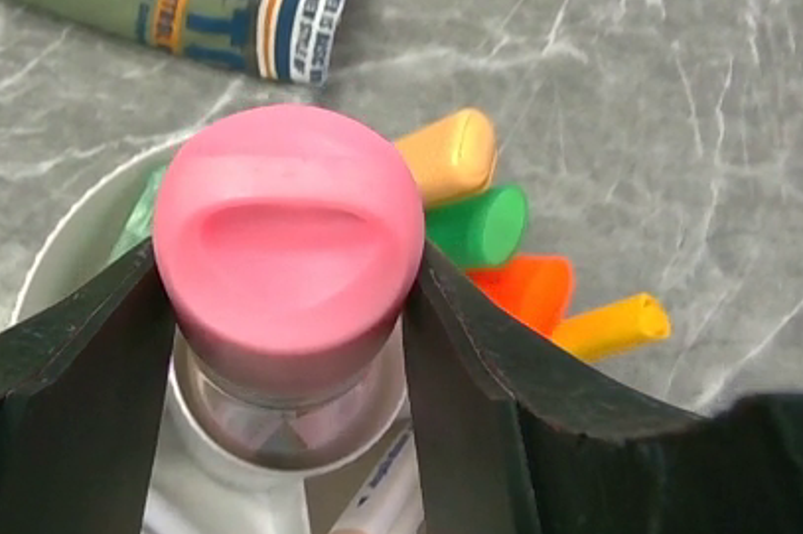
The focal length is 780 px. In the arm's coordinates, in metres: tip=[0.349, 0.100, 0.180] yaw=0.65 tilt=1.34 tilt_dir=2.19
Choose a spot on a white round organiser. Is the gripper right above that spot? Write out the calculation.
White round organiser: at (73, 235)
Spot straight below the gripper: (286, 257)
Offset right in the picture ≈ -0.056 m
Offset up in the picture ≈ 0.032 m
Picture right, in the arm's axes = (cos(yaw), sin(yaw)) = (cos(0.65), sin(0.65)) = (0.796, 0.605)
Picture up, in the arm's axes = (-sin(yaw), cos(yaw)) = (-0.605, 0.796)
Move = offset right × picture right + offset up × picture up = -0.056 × (0.796, 0.605) + 0.032 × (-0.605, 0.796) = (-0.064, -0.008) m
Goal = tip + move = (0.349, 0.100) + (-0.064, -0.008) = (0.285, 0.092) m
Length of the move = √((-0.064)² + (-0.008)²) = 0.064 m
Lined up (within 0.02 m)? 0.064 ≥ 0.02, so no
